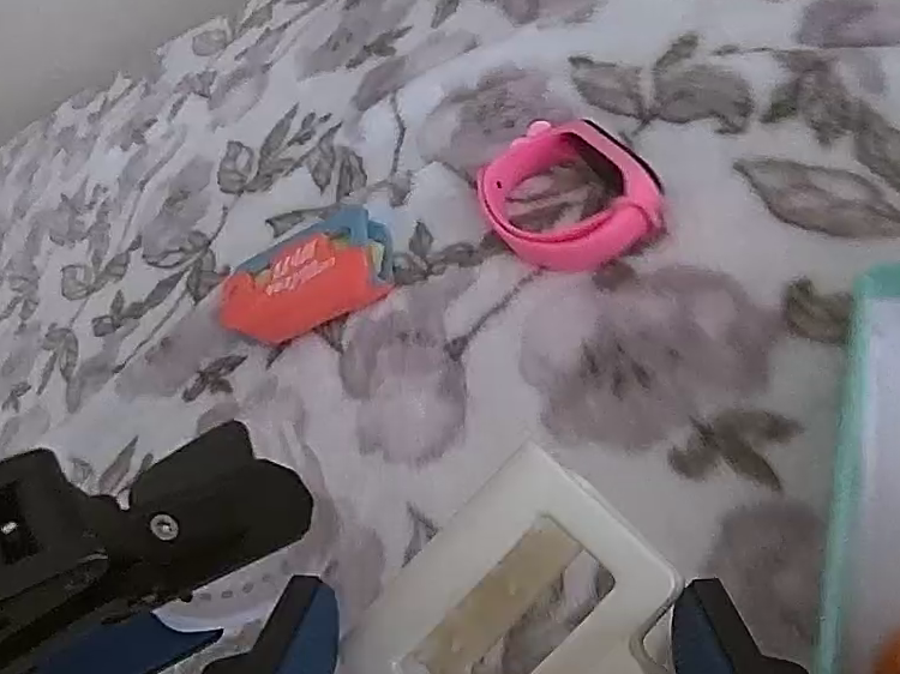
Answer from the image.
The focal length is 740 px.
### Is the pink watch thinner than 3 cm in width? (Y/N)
N

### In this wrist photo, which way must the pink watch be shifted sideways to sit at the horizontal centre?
left

